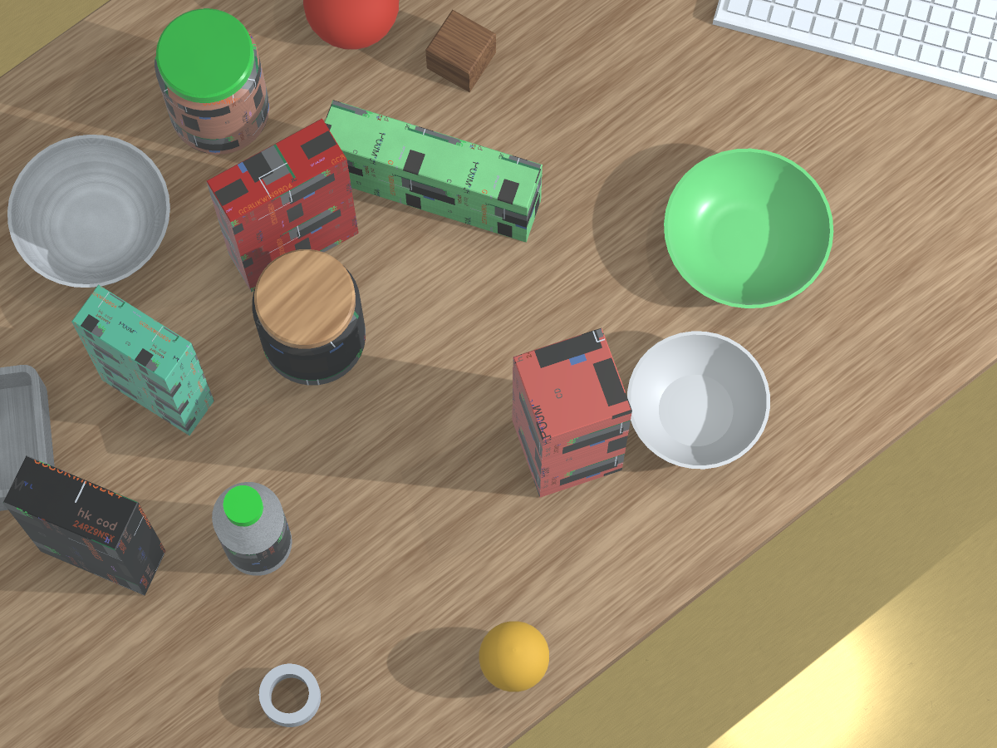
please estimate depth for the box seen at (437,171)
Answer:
2.17 m
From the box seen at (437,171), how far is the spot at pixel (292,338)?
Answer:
0.19 m
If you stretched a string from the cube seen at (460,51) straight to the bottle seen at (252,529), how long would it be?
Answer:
0.47 m
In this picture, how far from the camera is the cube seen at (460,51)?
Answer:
2.24 m
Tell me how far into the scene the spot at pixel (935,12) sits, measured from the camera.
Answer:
2.28 m
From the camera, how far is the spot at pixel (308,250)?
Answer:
2.12 m
